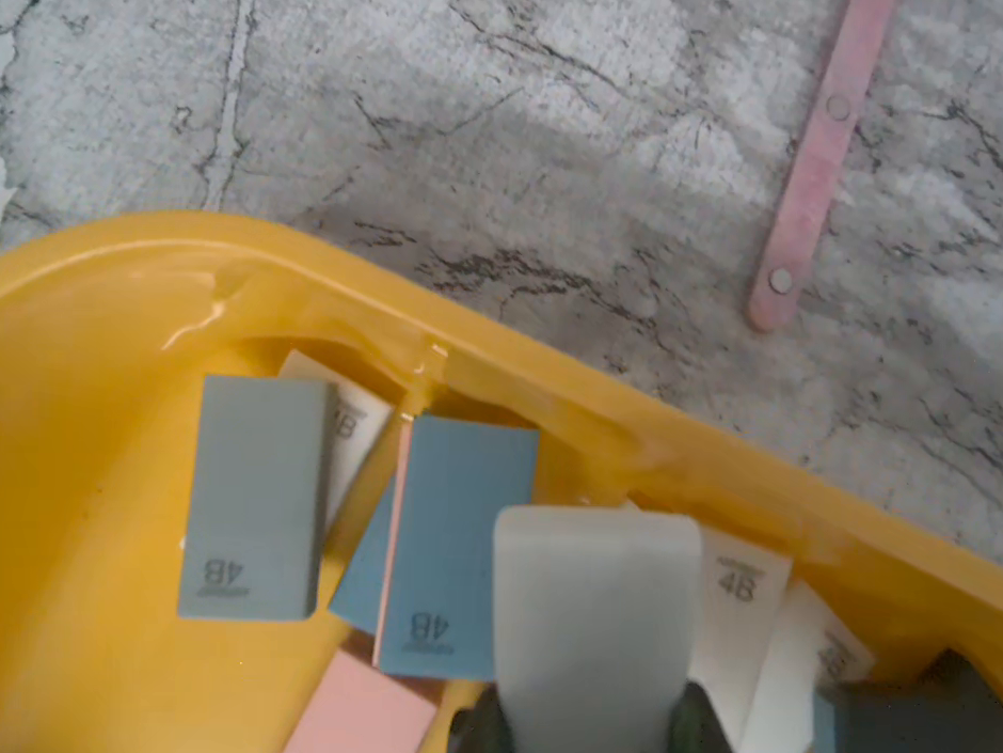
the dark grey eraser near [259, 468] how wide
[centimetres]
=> 2.6 cm, roughly.
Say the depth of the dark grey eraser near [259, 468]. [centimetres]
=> 14.4 cm or so.
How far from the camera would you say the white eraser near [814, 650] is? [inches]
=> 6.1 in or so.
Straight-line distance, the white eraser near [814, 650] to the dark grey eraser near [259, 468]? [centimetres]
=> Around 12.2 cm.
